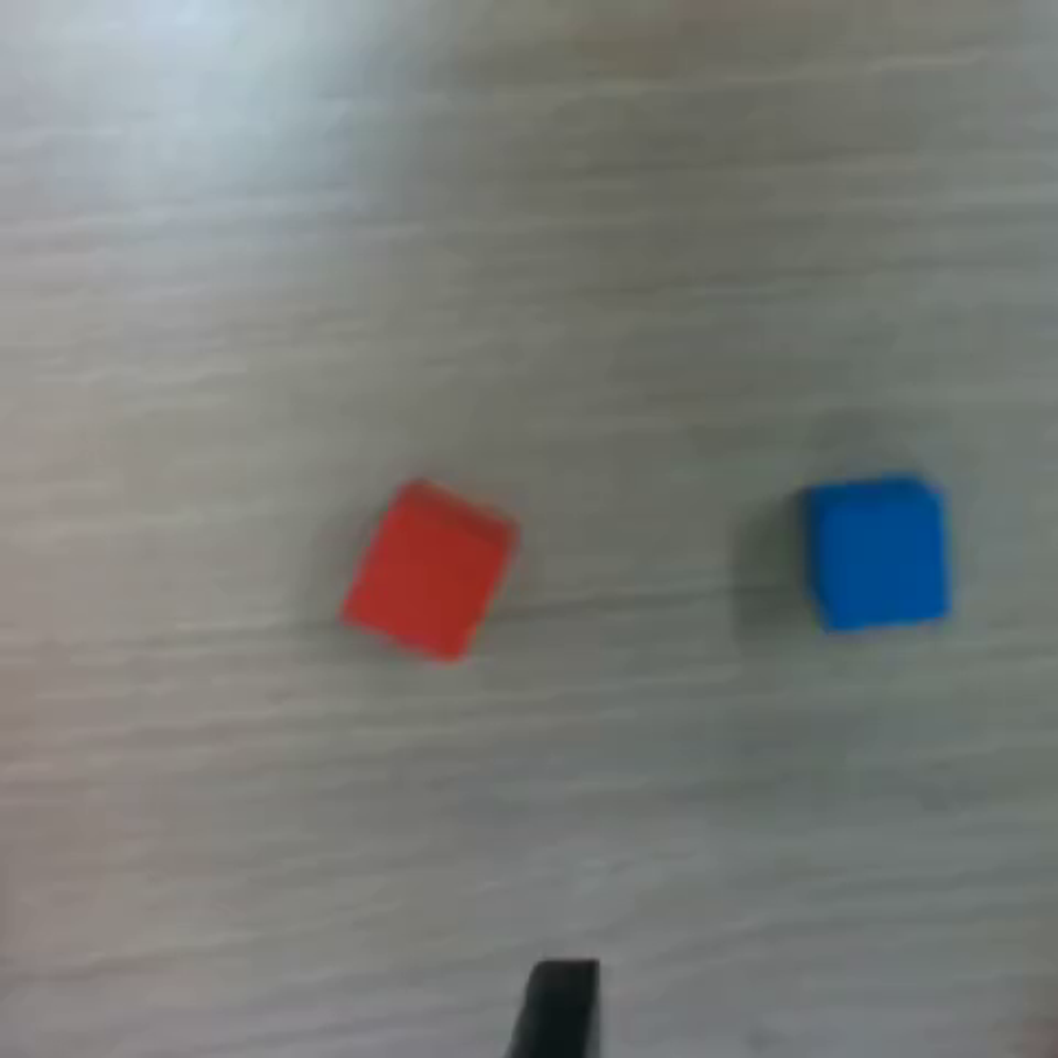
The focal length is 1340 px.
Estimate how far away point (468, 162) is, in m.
0.271
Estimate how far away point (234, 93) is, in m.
0.265
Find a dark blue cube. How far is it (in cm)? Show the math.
Position in the image: (873, 530)
Edges: (869, 481), (886, 625)
Apparent span = √((886 − 869)² + (625 − 481)²) = 145 px
Real span ≈ 3.1 cm
Distance from the camera = focal length × real span ÷ apparent span = 1340 × 3.1 ÷ 145 = 28.6 cm
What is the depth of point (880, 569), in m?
0.269
